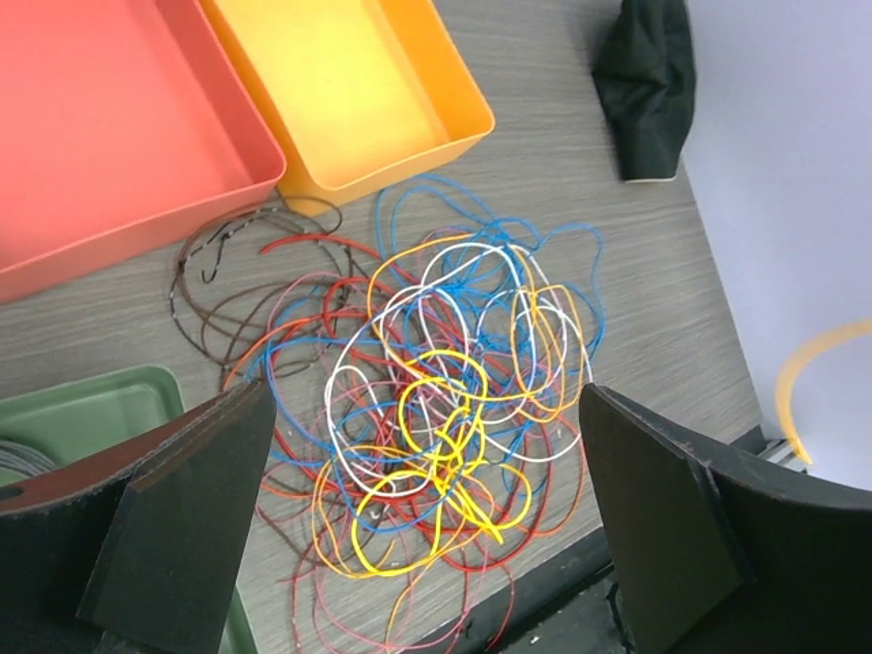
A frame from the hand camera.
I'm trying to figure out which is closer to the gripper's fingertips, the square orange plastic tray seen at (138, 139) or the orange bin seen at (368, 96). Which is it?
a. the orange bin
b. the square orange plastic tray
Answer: b.
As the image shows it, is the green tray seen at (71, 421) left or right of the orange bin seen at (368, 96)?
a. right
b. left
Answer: b.
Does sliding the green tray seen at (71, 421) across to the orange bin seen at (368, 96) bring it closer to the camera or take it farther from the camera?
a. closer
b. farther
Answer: b.
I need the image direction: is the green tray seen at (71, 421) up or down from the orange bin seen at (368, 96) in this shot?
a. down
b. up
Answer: a.
